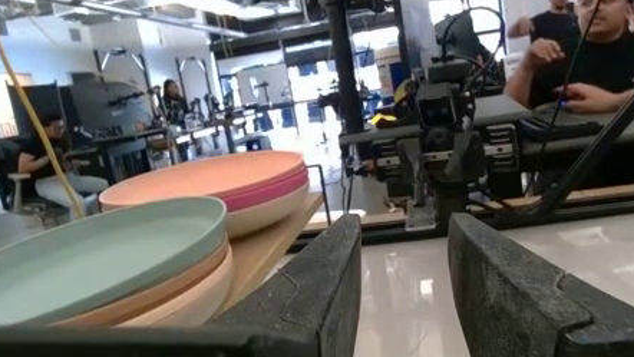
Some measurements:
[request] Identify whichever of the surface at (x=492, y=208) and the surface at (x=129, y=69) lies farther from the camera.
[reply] surface at (x=129, y=69)
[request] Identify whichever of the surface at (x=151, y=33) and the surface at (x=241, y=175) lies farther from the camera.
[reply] surface at (x=151, y=33)
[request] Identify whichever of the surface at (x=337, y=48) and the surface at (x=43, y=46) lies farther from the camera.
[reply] surface at (x=43, y=46)
